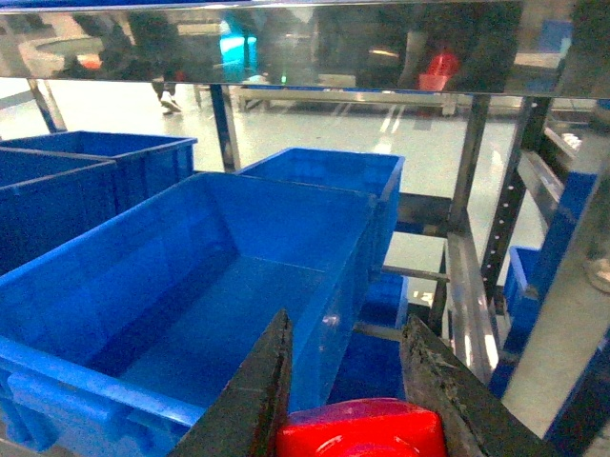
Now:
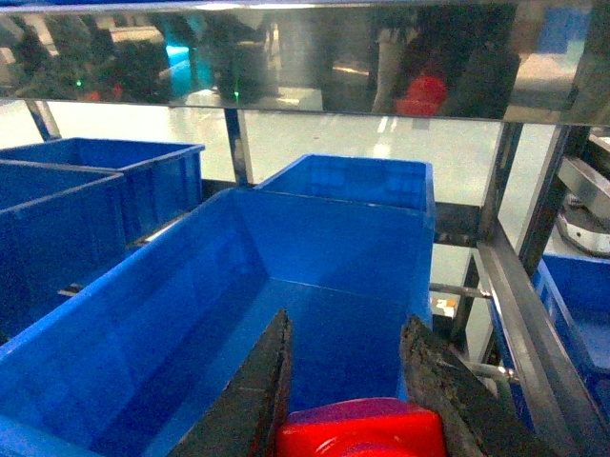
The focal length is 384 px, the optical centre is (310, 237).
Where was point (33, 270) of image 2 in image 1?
[29, 242]
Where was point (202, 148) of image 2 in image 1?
[194, 141]
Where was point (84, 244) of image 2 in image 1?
[76, 221]
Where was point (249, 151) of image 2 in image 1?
[237, 144]
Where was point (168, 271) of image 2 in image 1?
[140, 239]
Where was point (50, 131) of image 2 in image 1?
[56, 125]
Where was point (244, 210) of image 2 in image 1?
[217, 192]
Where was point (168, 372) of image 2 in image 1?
[138, 328]
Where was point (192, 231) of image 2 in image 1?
[164, 207]
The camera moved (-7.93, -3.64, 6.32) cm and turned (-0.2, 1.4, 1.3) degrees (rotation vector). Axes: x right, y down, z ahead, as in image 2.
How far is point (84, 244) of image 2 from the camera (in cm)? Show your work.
Match in image 1: (76, 221)
Lens distortion: small
Corrected for the turn = (76, 221) rotated by (0.2, -1.4, -1.3) degrees = (63, 225)
Parallax in x = 63 − 84 = -21 px
Pixels from centre = 63 − 310 = -247 px
Depth = (focal length × move right − pixels from centre × move ahead) / parallax = (384 × (-7.93) − (-247) × 6.32) / (-21) = (-3045.12 − (-1561.04)) / (-21) = -1484.08 / (-21) = 70.7 cm
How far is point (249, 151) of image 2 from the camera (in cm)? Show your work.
Match in image 1: (237, 144)
Lens distortion: small
Corrected for the turn = (237, 144) rotated by (0.2, -1.4, -1.3) degrees = (225, 144)
Parallax in x = 225 − 249 = -24 px
Pixels from centre = 225 − 310 = -85 px
Depth = (focal length × move right − pixels from centre × move ahead) / parallax = (384 × (-7.93) − (-85) × 6.32) / (-24) = (-3045.12 − (-537.2)) / (-24) = -2507.92 / (-24) = 104.5 cm
